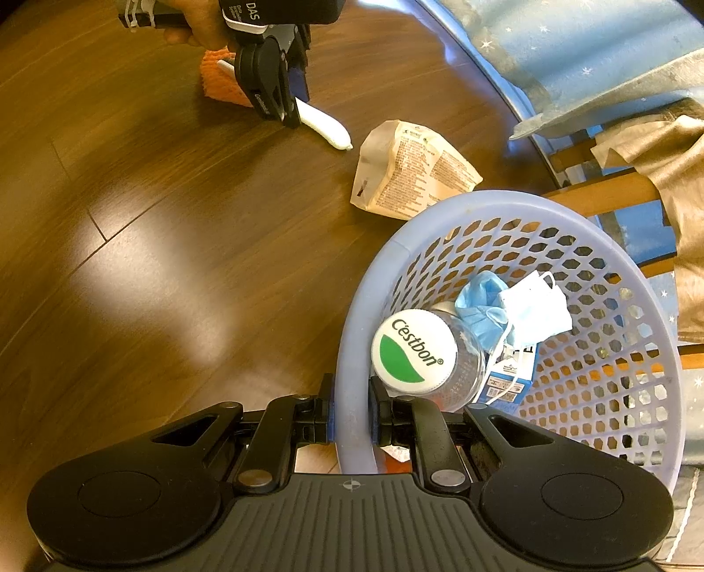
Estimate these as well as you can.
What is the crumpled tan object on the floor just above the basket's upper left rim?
A crumpled paper bag or wrapper with printed text
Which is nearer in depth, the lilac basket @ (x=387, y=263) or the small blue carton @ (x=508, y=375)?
lilac basket
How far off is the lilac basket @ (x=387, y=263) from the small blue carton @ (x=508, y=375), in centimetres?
10.9
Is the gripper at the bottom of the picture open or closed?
It is partly open, with its two fingers on either side of the basket's rim.
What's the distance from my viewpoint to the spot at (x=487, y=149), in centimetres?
48.6
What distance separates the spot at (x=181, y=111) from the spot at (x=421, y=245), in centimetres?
27.3
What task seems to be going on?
The gripper seems to be grasping the rim of a plastic basket, perhaps to move it.
